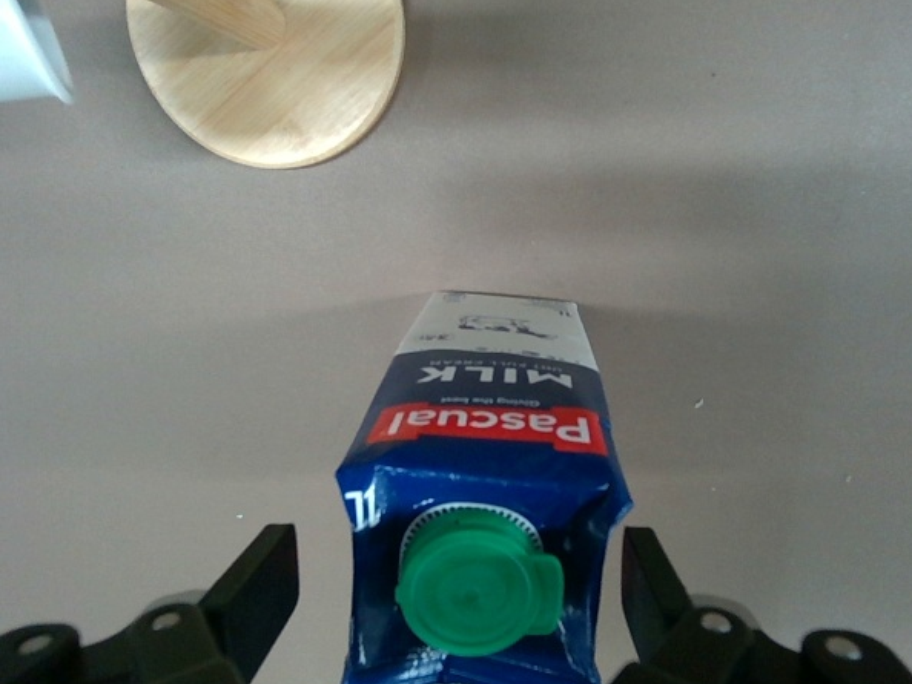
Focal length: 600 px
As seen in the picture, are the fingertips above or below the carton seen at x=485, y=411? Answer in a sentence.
In the picture, the fingertips are below the carton seen at x=485, y=411.
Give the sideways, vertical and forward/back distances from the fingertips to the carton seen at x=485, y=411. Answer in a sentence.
Expressed in the hand's own frame, the displacement to the carton seen at x=485, y=411 is 1 centimetre right, 4 centimetres up and 0 centimetres back.
